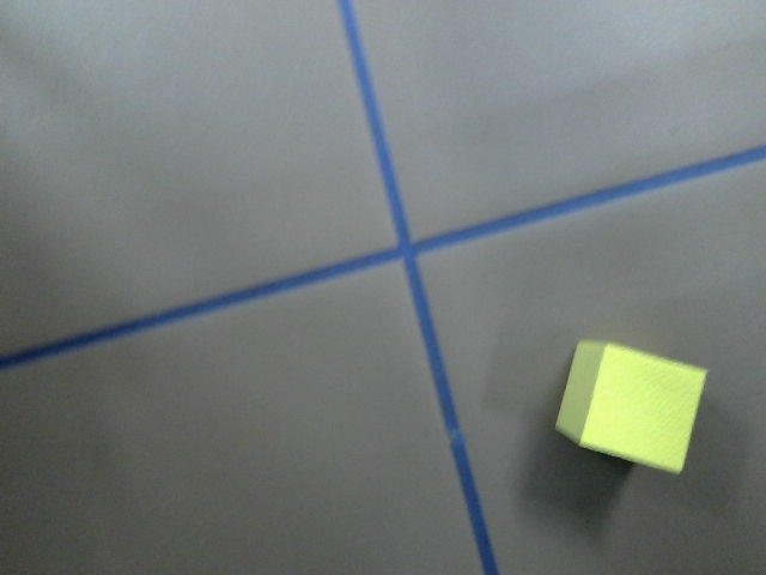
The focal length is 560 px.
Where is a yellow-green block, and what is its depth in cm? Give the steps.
Position in the image: (631, 400)
Opposite edges: (567, 386), (693, 422)
Span in pixels = √((693 − 567)² + (422 − 386)²) = 131 px
Physical span ≈ 7.6 cm
Distance from the camera = focal length × physical span / span in pixels = 560 × 7.6 / 131 = 32.5 cm
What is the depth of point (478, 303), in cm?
38.7
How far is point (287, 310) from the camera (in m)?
0.40
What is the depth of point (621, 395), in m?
0.32
